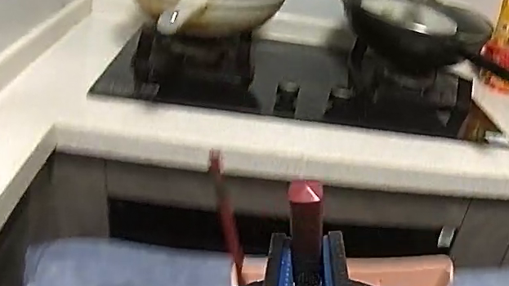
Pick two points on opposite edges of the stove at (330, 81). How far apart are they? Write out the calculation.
Actual size ~ 71.9 cm
Edges: (117, 54), (473, 100)
Size in the image = sqrt((473 - 117)**2 + (100 - 54)**2) = 359 px
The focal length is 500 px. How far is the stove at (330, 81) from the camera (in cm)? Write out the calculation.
Distance = focal length * actual size / size in the image = 500 * 71.9 / 359 = 100.1 cm
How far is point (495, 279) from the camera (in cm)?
62.1
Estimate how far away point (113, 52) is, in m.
0.964
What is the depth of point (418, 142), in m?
0.842
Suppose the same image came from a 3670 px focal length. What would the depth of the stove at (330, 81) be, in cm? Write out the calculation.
Distance = focal length * actual size / size in the image = 3670 * 71.9 / 359 = 735.0 cm
